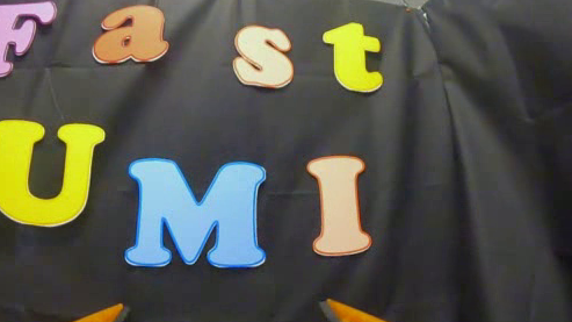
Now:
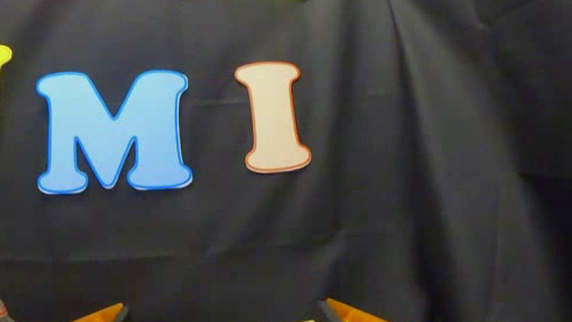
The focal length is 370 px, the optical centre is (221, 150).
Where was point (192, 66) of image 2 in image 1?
[269, 159]
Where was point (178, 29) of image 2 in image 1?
[257, 122]
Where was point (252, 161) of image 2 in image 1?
[319, 245]
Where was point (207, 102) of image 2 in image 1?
[281, 193]
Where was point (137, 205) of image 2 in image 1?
[215, 279]
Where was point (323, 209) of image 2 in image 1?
[378, 287]
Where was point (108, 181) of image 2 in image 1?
[190, 258]
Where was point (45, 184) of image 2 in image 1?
[132, 257]
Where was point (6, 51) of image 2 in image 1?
[99, 132]
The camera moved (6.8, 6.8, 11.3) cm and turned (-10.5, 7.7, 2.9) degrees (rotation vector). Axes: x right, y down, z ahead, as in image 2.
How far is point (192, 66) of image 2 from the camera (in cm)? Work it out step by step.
Same point in image 1: (269, 159)
Lens distortion: too large to triangulate
Estimated depth ≈ 87.2 cm
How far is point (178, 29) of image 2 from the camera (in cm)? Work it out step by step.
Same point in image 1: (257, 122)
Lens distortion: too large to triangulate
Estimated depth ≈ 87.9 cm
